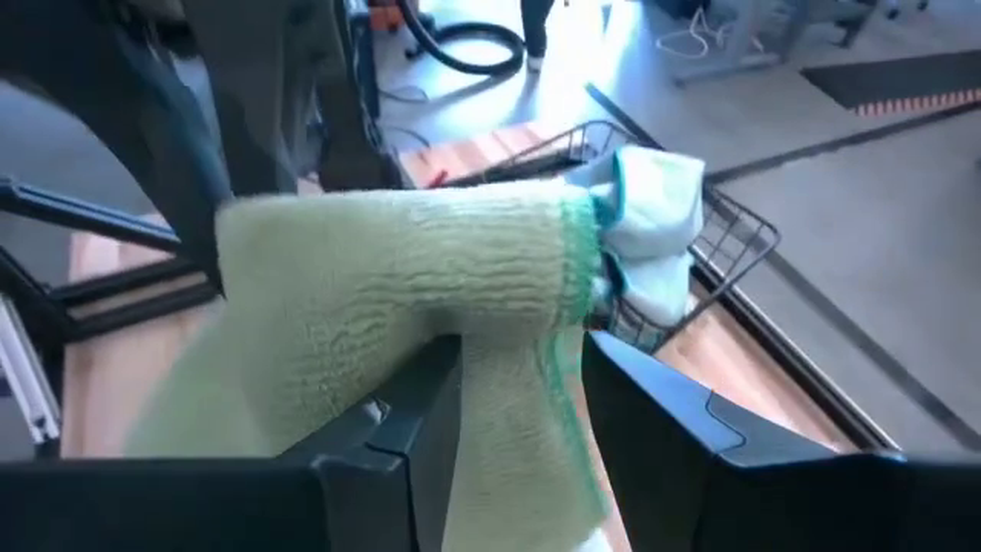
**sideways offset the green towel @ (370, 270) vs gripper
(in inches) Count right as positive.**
-1.4

